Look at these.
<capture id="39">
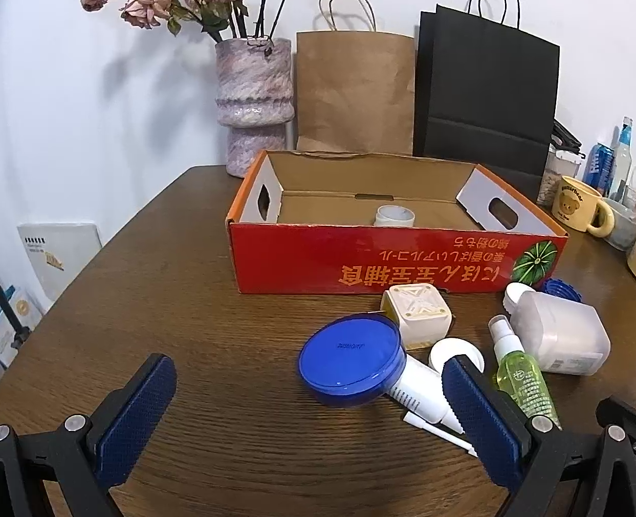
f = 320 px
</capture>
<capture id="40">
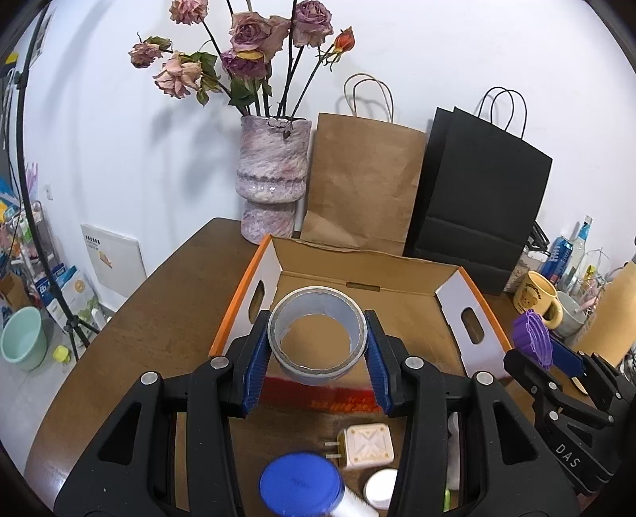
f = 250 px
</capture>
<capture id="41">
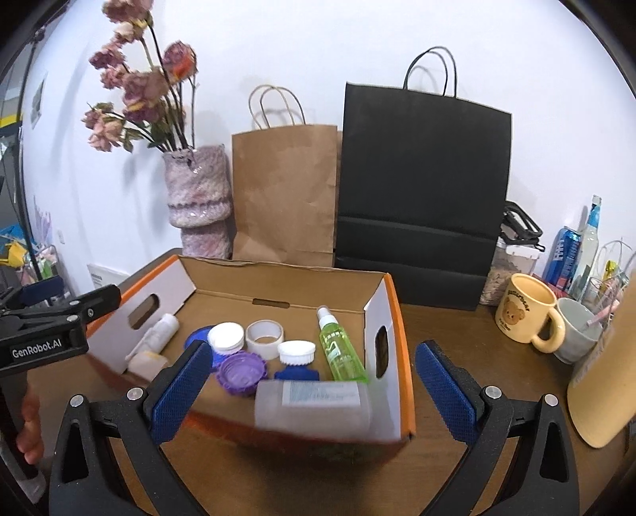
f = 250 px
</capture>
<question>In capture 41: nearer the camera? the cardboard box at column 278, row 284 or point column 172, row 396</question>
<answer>point column 172, row 396</answer>
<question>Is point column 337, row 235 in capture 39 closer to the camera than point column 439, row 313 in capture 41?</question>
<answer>Yes</answer>
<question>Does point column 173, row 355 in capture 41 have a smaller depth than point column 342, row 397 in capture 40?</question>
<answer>No</answer>
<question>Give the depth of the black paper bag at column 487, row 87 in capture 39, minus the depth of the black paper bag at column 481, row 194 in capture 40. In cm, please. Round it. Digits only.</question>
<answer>5</answer>
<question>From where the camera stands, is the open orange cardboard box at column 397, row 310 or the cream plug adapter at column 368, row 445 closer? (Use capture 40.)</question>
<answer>cream plug adapter</answer>
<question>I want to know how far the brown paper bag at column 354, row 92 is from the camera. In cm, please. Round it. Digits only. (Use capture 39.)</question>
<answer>47</answer>
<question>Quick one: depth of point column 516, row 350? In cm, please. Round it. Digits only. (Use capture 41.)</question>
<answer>25</answer>
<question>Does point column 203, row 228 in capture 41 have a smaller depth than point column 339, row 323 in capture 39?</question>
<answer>No</answer>
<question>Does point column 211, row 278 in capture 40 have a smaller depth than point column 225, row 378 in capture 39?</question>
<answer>No</answer>
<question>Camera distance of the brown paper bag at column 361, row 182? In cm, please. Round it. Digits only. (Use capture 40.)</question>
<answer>42</answer>
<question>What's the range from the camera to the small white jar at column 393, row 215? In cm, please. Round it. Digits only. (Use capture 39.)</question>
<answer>36</answer>
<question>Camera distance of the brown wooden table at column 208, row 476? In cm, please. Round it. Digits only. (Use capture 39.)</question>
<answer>13</answer>
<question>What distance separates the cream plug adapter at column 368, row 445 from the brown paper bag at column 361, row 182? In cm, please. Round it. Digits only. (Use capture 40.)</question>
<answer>39</answer>
